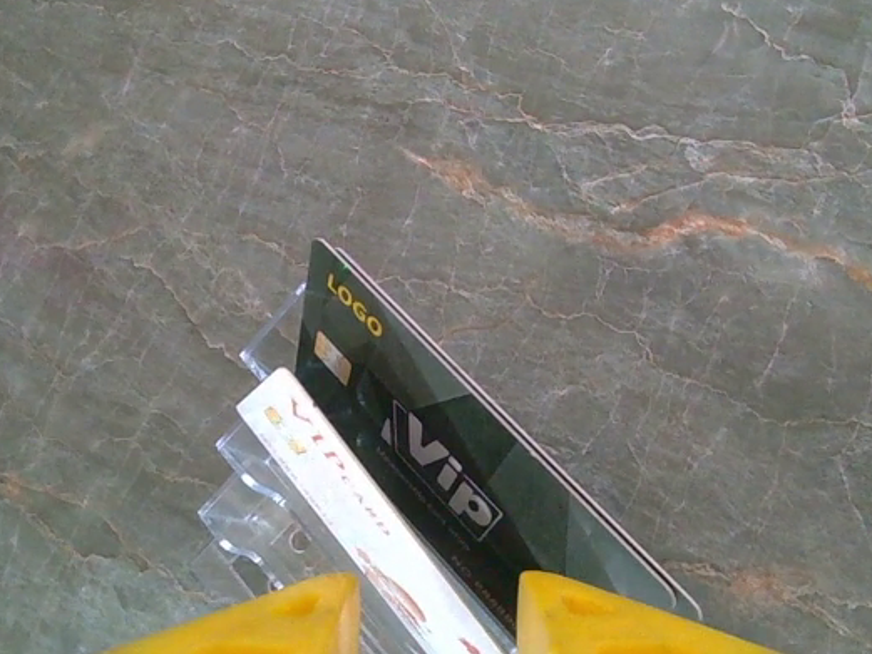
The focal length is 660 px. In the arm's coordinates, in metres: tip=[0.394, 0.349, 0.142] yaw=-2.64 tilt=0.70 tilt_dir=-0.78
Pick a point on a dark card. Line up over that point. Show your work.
Dark card: pixel (466, 464)
Spot straight below the gripper: (485, 573)
Offset right in the image ≈ 0.000 m
Offset up in the image ≈ 0.021 m
Image right, in the arm's axes = (cos(yaw), sin(yaw)) = (cos(-2.64), sin(-2.64)) = (-0.877, -0.481)
Image up, in the arm's axes = (-sin(yaw), cos(yaw)) = (0.481, -0.877)
Move = offset right × image right + offset up × image up = 0.000 × (-0.877, -0.481) + 0.021 × (0.481, -0.877) = (0.010, -0.018) m
New position = tip + move = (0.394, 0.349) + (0.010, -0.018) = (0.404, 0.331) m
Distance to move = √(0.010² + (-0.018)²) = 0.021 m
Already lined up (within 0.02 m)? 0.021 ≥ 0.02, so no
